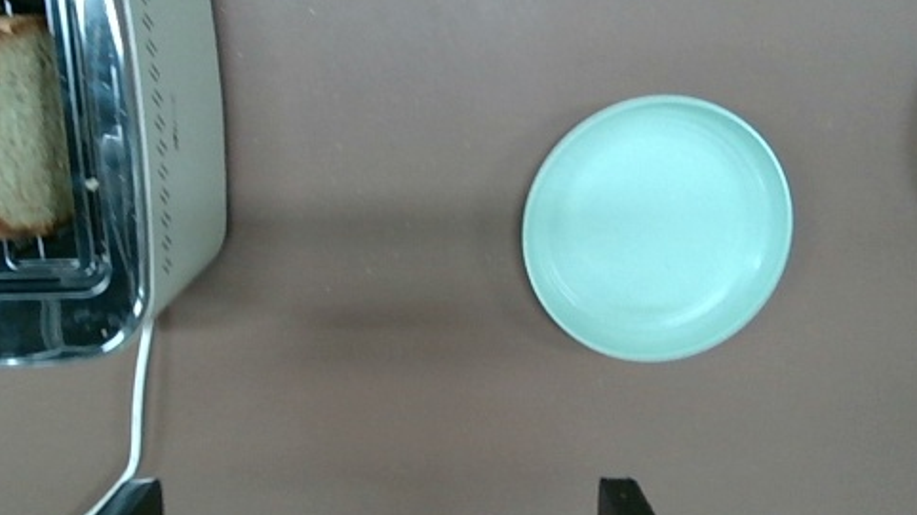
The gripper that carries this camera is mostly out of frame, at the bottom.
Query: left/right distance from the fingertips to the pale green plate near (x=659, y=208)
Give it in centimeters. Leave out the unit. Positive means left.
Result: -18.1
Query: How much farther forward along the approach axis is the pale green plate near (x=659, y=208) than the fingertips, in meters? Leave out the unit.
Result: 0.393
